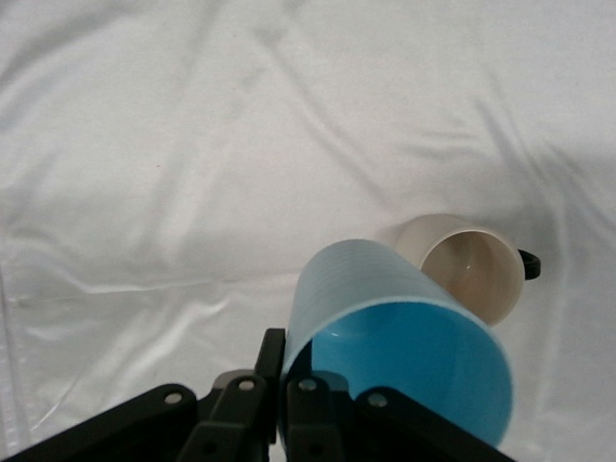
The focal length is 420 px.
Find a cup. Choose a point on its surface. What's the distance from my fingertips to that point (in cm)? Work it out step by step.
Where the fingertips would meet: at (287, 365), depth ≈ 16.4 cm
Cup: at (468, 258), depth ≈ 42.5 cm
Forward = object depth − fingertip depth = 42.5 − 16.4 = 26.1 cm
Right of the fingertips ≈ 16.7 cm
Down from the fingertips ≈ -0.9 cm
Distance = √(forward² + right² + down²) = √(26.1² + 16.7² + (-0.9)²) = 31.0 cm
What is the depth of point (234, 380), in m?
0.120
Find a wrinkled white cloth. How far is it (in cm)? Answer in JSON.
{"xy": [194, 115], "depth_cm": 39.6}
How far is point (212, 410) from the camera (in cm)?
11.2
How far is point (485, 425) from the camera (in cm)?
14.2
